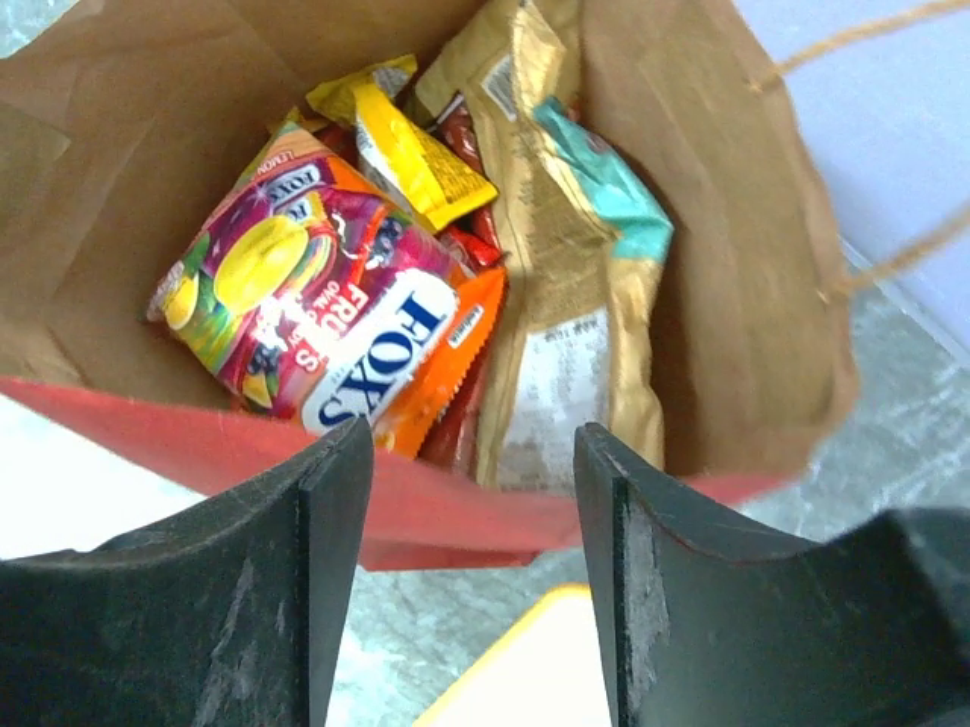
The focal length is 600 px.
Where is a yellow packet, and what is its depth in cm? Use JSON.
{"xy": [416, 170], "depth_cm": 30.1}
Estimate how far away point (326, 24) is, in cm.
26.5
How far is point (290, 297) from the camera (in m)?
0.272
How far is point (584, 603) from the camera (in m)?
0.279
